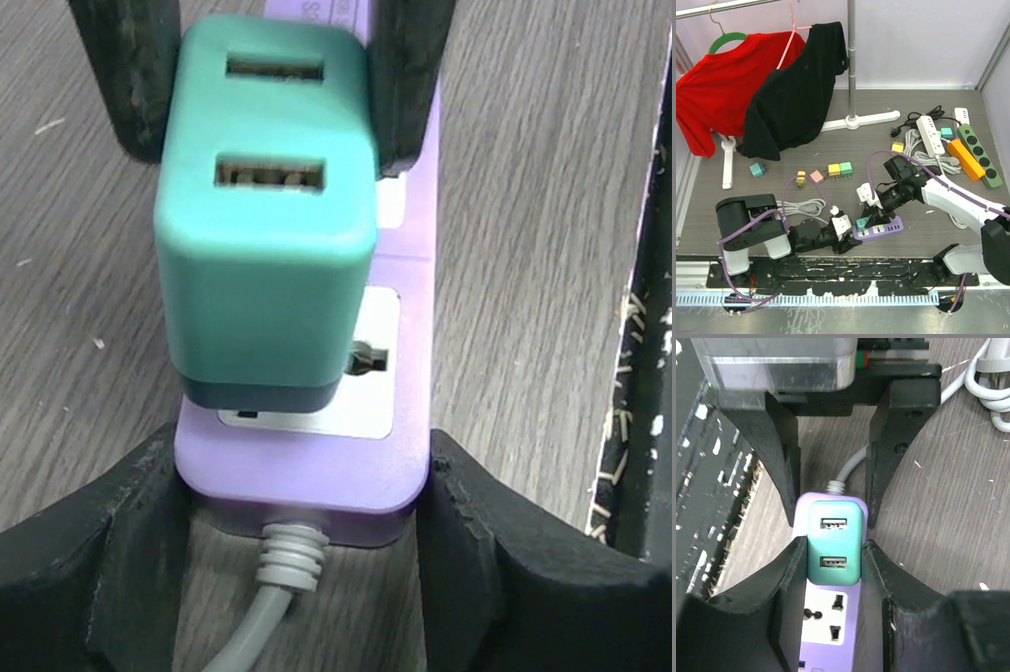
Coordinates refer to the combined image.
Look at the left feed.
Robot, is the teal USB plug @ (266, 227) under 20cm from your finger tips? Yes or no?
yes
